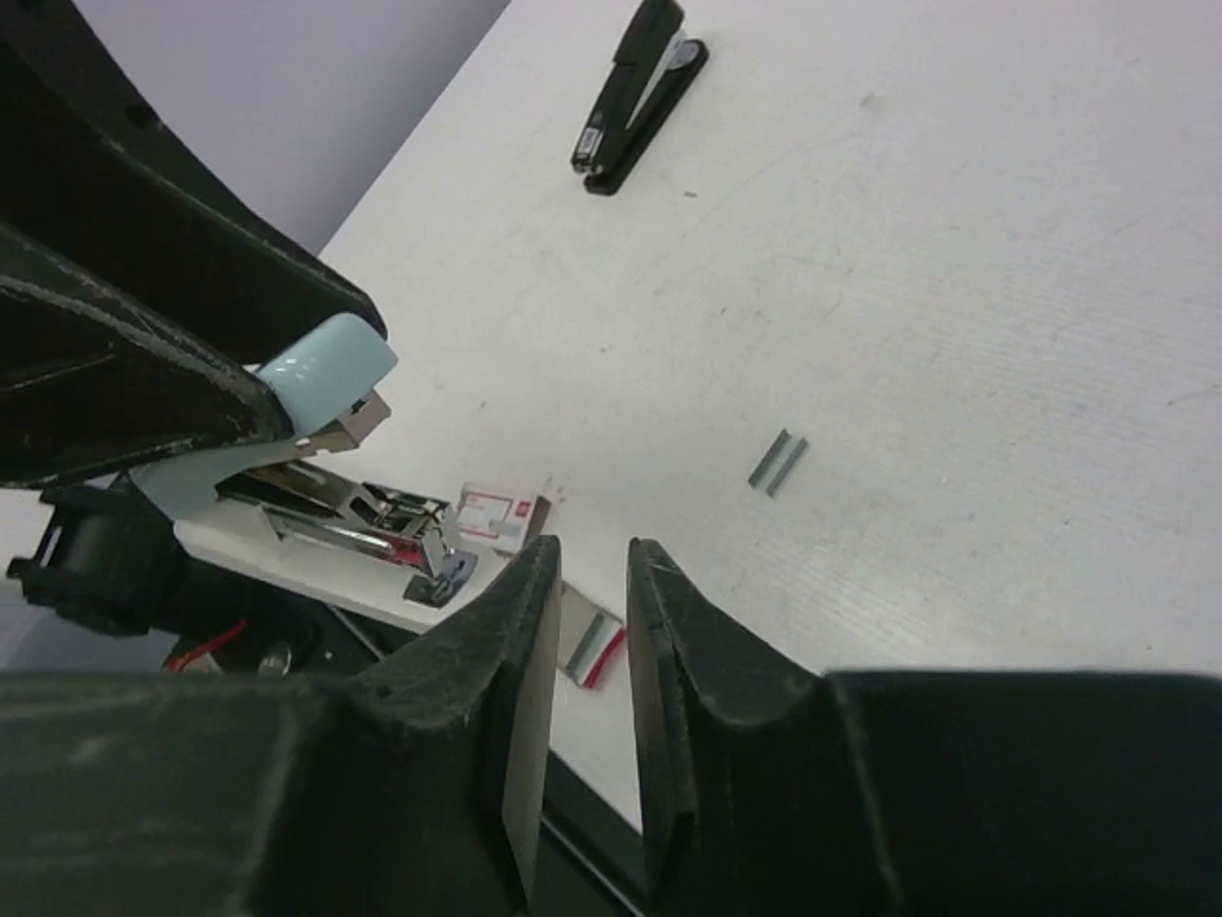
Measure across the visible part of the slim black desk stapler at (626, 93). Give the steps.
Real size ≈ 5.1 cm
Opposite edges: (605, 80), (663, 115)
Size in pixels = sqrt((663 - 605)^2 + (115 - 80)^2) = 68 px
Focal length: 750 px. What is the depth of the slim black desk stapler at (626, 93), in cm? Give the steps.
Distance from the camera = focal length * real size / size in pixels = 750 * 5.1 / 68 = 56.2 cm
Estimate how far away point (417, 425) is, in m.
0.560
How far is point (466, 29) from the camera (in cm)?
84.2
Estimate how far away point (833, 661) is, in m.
0.342
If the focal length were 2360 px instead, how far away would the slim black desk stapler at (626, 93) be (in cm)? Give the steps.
Distance from the camera = focal length * real size / size in pixels = 2360 * 5.1 / 68 = 177.0 cm
